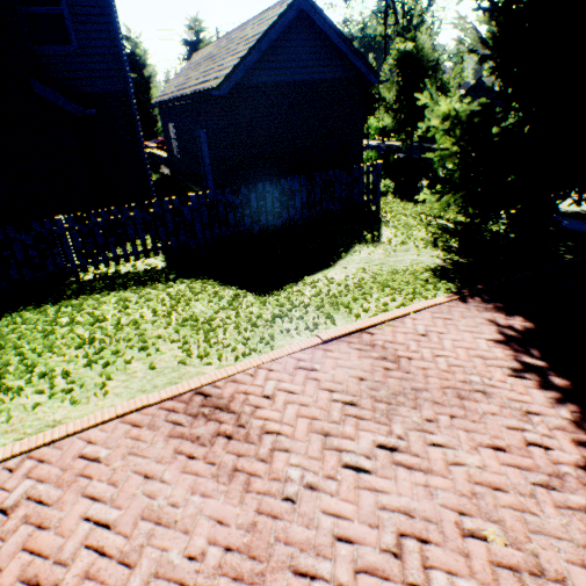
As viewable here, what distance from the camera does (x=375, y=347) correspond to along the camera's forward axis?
5556mm

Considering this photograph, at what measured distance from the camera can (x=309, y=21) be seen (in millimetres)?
10580

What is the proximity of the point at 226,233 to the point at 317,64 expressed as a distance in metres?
6.72

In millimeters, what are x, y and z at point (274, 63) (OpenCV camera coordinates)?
(-563, -6910, 10582)

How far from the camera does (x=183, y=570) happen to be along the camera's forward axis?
2.96 metres

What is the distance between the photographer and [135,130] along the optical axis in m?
9.56

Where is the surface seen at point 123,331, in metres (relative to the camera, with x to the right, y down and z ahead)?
(-2.66, 0.58, 5.81)

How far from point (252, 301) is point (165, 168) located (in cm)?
1681

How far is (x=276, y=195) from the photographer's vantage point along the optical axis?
29.7ft

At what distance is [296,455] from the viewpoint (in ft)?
12.6

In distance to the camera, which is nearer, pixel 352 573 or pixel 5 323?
pixel 352 573

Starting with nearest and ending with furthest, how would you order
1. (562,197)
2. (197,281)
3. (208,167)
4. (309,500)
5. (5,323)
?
(309,500) → (5,323) → (197,281) → (562,197) → (208,167)

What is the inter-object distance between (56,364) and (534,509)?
569 centimetres

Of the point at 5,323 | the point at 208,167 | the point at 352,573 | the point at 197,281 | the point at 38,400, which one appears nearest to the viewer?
the point at 352,573

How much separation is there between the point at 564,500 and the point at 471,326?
3.00 m

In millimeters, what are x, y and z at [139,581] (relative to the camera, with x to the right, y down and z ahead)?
(-1134, 2112, 2893)

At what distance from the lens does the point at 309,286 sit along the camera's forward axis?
7601 mm

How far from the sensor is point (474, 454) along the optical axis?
3.88 m

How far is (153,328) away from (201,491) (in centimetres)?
299

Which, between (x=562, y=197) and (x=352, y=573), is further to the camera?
(x=562, y=197)

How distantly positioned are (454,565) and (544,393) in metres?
2.66

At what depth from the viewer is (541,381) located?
492 centimetres
